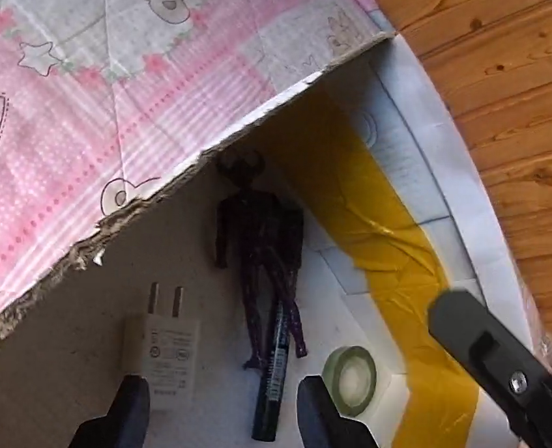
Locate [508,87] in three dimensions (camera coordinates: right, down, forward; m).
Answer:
(0.283, -0.172, 0.409)

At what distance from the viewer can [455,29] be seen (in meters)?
0.39

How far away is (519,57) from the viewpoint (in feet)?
1.23

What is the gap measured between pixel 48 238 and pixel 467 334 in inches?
6.64

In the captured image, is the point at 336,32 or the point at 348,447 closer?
the point at 348,447

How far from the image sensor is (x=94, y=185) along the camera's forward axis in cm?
17.8

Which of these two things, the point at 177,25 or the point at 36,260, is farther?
the point at 177,25

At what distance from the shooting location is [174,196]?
0.20m

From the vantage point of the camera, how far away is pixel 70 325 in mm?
154

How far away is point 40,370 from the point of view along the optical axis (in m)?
0.14

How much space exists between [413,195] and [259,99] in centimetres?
12.5

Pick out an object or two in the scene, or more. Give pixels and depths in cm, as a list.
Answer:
- green tape roll [349,372]: 25.0 cm
- black pen [269,372]: 20.5 cm
- white cardboard box [30,365]: 13.9 cm
- white charger [163,352]: 16.0 cm

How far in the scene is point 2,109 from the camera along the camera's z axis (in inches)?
6.07

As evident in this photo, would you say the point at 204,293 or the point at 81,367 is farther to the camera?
the point at 204,293

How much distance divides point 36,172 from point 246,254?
0.12 meters

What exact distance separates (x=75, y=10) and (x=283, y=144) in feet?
0.48

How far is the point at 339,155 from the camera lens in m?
0.20

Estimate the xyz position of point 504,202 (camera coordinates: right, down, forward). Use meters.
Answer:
(0.337, -0.042, 0.527)
